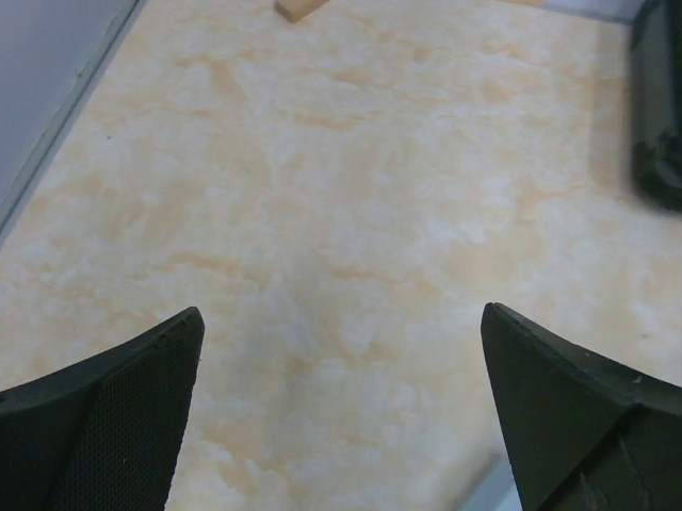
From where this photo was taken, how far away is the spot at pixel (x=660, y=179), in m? 0.317 m.
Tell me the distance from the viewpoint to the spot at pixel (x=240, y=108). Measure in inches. 15.0 in.
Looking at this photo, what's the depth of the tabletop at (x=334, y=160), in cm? 36.3 cm.
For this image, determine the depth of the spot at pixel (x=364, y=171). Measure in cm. 35.9 cm.
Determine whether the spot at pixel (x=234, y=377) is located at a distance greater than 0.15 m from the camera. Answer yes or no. Yes.
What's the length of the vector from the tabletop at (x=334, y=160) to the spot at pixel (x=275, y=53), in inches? 4.9 in.
